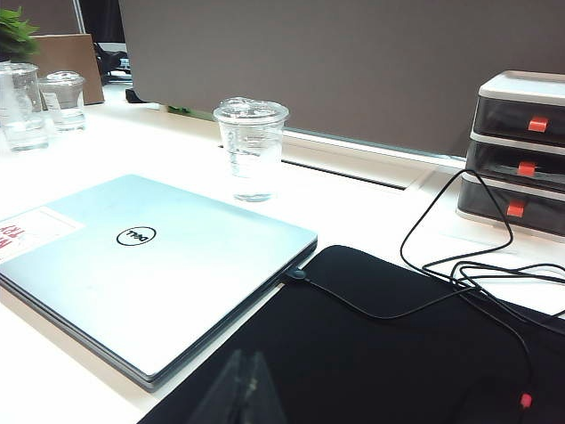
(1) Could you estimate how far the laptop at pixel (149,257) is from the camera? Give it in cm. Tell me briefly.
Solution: About 39.6 cm.
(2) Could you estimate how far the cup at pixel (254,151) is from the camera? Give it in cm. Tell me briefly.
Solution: About 50.1 cm.
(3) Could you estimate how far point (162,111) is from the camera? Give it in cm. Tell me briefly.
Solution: About 102.5 cm.
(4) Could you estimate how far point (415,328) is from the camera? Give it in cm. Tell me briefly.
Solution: About 32.5 cm.
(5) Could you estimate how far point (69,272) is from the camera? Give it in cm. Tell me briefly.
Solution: About 37.7 cm.
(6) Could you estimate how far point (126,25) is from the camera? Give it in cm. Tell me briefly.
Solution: About 98.9 cm.
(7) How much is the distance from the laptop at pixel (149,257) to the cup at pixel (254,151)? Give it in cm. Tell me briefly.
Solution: It's about 18.4 cm.
